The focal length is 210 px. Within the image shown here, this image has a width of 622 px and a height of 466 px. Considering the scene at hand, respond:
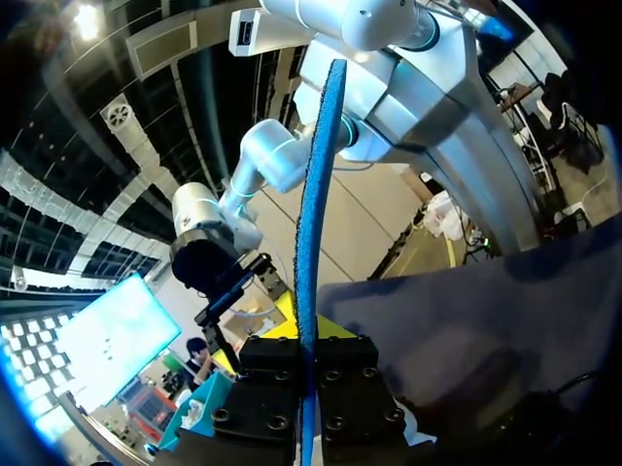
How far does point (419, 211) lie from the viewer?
273.7 cm

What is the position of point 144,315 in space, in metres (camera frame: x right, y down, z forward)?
(-1.295, 0.607, 1.140)

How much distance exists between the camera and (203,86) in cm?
334.9

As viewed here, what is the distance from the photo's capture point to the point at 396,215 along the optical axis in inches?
106.33

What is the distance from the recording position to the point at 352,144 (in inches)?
22.95

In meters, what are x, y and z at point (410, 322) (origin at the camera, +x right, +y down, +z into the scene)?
(0.205, 0.172, 0.354)

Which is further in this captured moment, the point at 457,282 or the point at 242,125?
the point at 242,125

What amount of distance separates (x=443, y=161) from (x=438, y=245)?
1667 millimetres

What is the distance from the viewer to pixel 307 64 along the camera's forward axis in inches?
14.73

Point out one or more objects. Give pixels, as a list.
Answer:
- insole (316, 195)

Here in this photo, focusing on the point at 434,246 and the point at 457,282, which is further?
the point at 434,246

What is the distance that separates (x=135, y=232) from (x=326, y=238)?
6007mm

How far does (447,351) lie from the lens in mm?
223

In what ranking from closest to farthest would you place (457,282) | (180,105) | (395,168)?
(457,282), (395,168), (180,105)

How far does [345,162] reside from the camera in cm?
262.7

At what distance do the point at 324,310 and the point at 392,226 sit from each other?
7.219 ft

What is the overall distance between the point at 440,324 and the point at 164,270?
323.94 inches

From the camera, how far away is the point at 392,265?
95.10 inches
